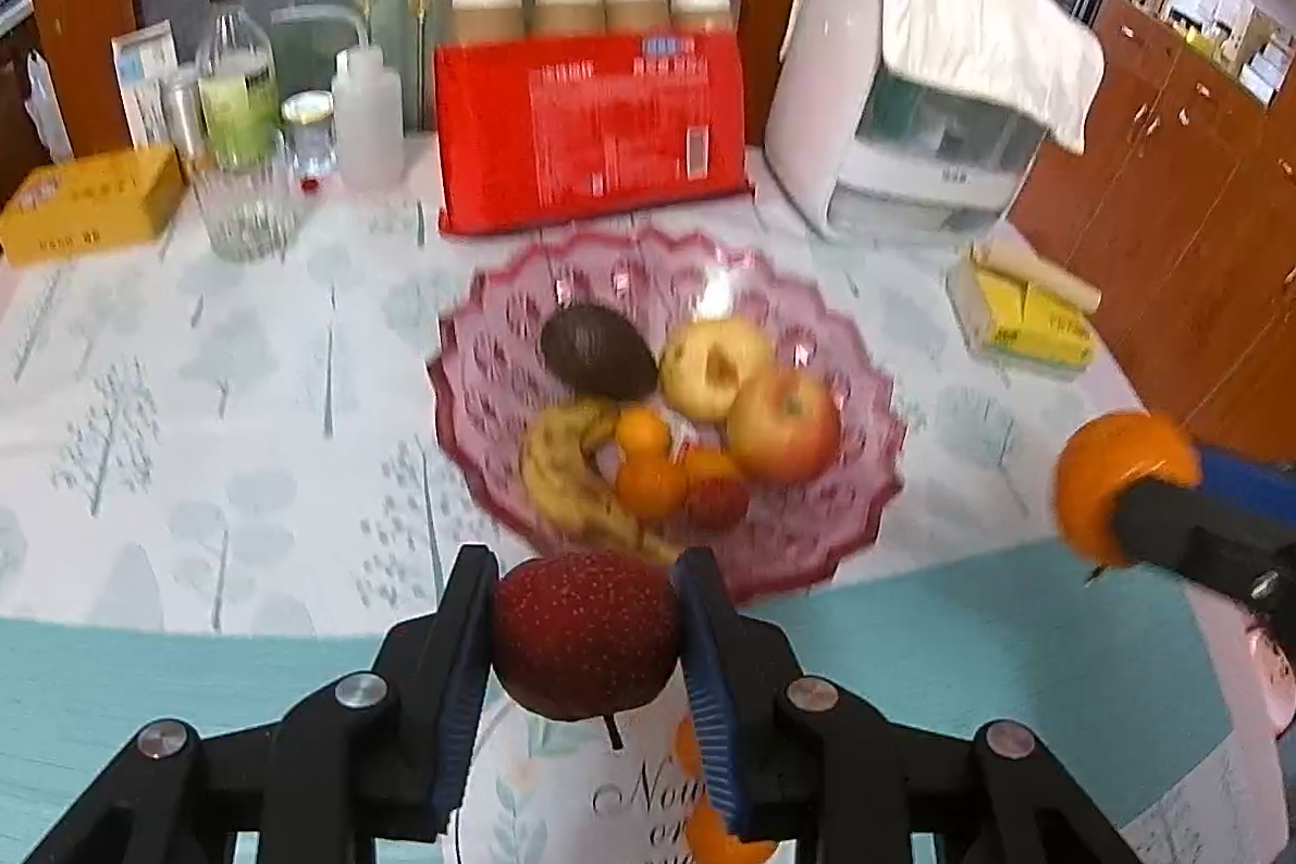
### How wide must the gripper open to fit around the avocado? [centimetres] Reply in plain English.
The true width of the avocado is 7.9 centimeters.

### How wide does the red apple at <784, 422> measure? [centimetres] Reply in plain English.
Width-wise, the red apple at <784, 422> comes in at 7.0 centimeters.

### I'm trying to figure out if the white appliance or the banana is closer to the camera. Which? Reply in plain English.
For the white appliance versus the banana, closer to the camera is the banana.

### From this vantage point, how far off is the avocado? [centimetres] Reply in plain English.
Relative to the camera, the avocado sits at a depth of 39.7 centimeters.

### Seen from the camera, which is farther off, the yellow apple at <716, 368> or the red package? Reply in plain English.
Of the yellow apple at <716, 368> and the red package, the one farther from the camera is the red package.

